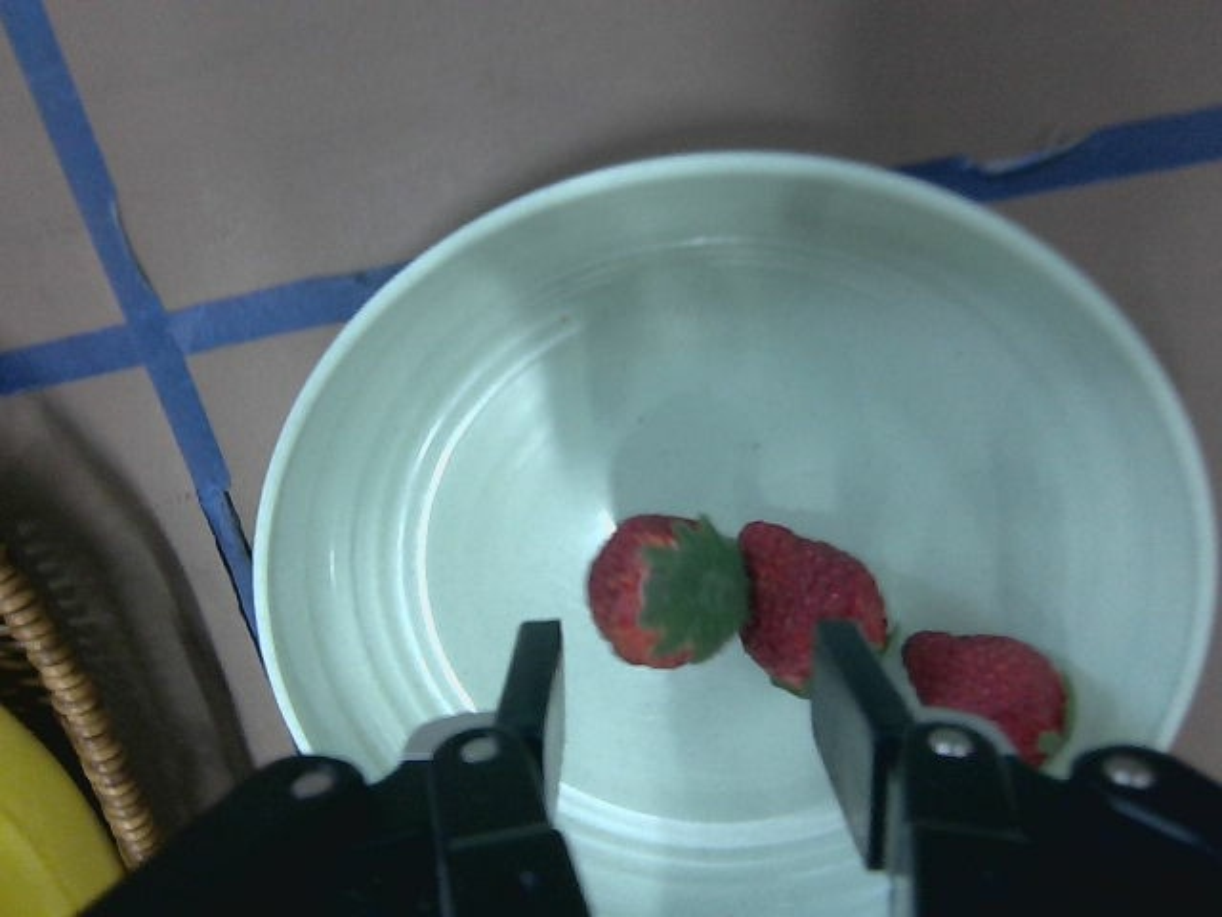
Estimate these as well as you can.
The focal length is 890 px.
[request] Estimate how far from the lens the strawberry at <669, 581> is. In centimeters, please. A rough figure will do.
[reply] It's 18 centimeters away.
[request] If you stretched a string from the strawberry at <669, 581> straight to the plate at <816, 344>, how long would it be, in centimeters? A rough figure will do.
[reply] I'd say 6 centimeters.
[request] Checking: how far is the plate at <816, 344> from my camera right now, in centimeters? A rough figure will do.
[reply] About 18 centimeters from the camera.
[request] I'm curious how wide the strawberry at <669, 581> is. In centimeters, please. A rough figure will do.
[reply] That'd be about 3 centimeters.
